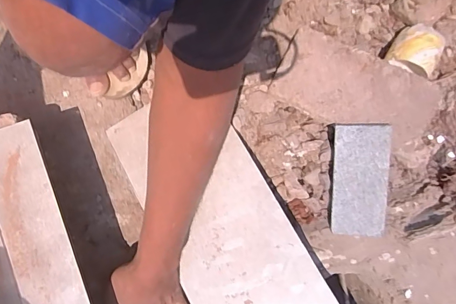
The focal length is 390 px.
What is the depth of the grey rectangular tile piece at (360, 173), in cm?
52.3
